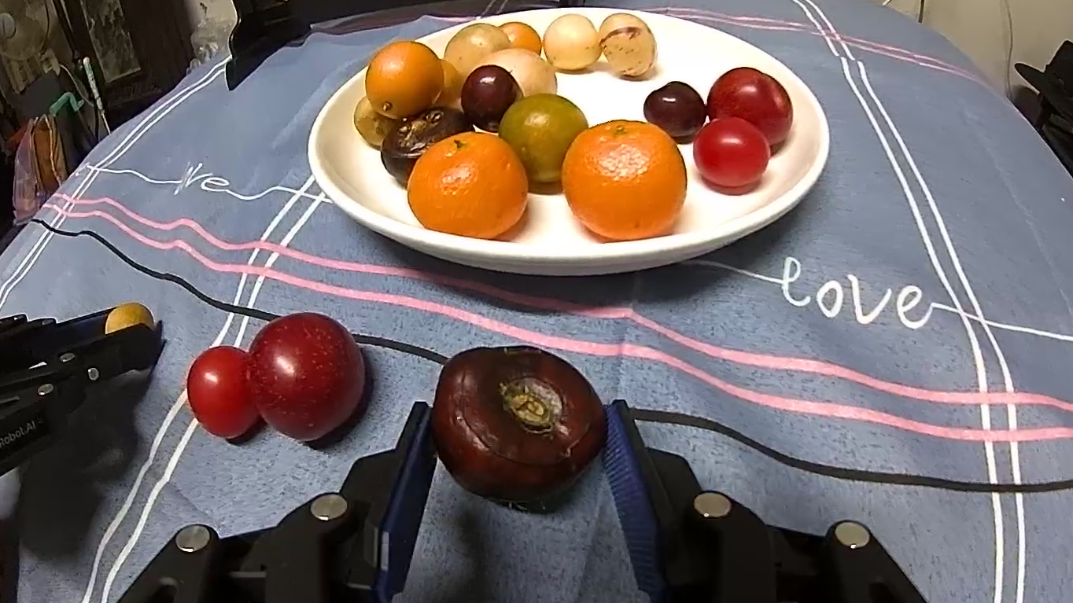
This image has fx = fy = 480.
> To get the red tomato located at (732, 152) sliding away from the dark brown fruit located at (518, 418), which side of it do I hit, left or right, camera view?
Left.
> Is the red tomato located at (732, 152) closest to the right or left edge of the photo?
Right.
